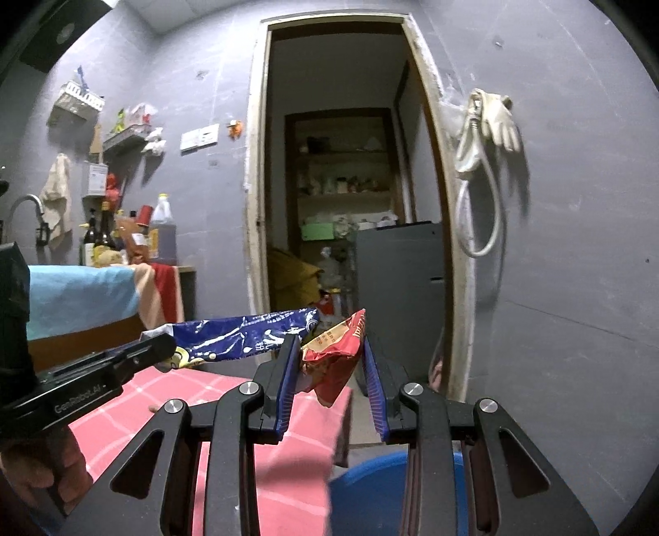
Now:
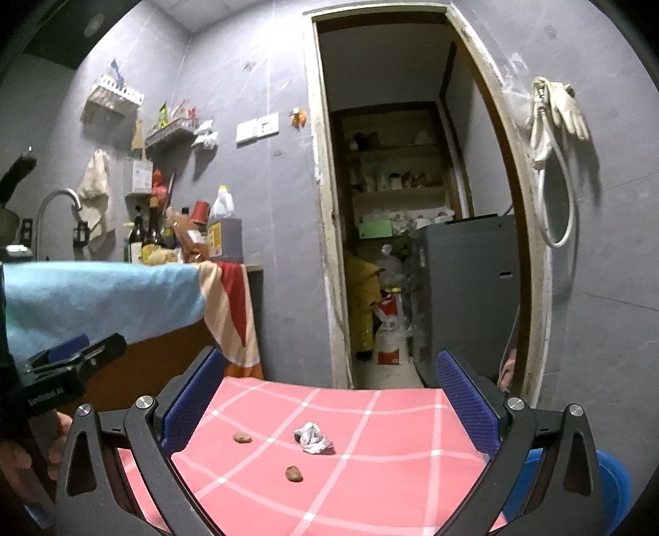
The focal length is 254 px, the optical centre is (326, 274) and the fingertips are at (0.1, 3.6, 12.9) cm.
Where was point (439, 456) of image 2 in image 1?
[289, 436]
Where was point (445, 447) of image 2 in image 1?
[297, 431]
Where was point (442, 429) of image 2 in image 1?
[302, 414]
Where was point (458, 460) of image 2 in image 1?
[305, 445]
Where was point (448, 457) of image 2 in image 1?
[296, 441]
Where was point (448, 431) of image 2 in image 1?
[309, 416]
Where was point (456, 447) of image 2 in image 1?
[308, 432]
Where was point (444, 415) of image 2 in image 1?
[313, 402]
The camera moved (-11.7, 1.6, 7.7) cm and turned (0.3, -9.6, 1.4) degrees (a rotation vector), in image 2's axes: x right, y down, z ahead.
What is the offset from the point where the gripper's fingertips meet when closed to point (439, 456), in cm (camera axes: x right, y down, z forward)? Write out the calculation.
Match in image 1: (289, 436)
Lens distortion: too large to triangulate
Depth ≈ 19.7 cm
Right of the camera ≈ 11.9 cm
Down from the camera ≈ 19.2 cm
From the fingertips = (right, down, depth) − fingertips = (11.9, 19.2, 19.7) − (0.1, 3.6, 12.9) = (11.8, 15.6, 6.8) cm
Is that point where the fingertips would close? no
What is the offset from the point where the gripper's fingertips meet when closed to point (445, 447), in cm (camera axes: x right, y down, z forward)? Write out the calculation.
Match in image 1: (297, 431)
Lens distortion: too large to triangulate
Depth ≈ 20.8 cm
Right of the camera ≈ 13.1 cm
Down from the camera ≈ 19.0 cm
From the fingertips = (right, down, depth) − fingertips = (13.1, 19.0, 20.8) − (0.1, 3.6, 12.9) = (13.0, 15.4, 7.9) cm
Is that point where the fingertips would close? no
